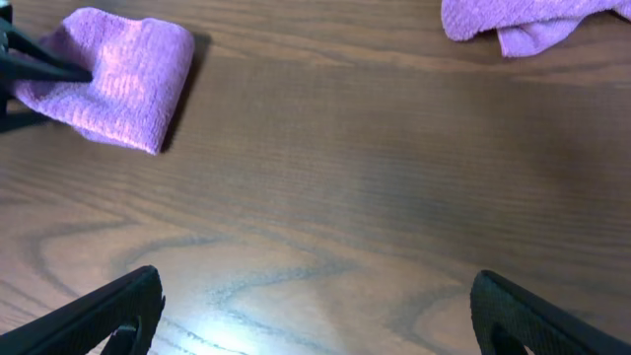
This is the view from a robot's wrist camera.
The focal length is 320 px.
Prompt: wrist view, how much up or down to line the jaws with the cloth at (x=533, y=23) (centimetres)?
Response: up: 7.8

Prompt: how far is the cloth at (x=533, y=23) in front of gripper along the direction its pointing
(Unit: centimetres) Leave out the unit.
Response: 21.9

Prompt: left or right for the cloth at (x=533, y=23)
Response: right

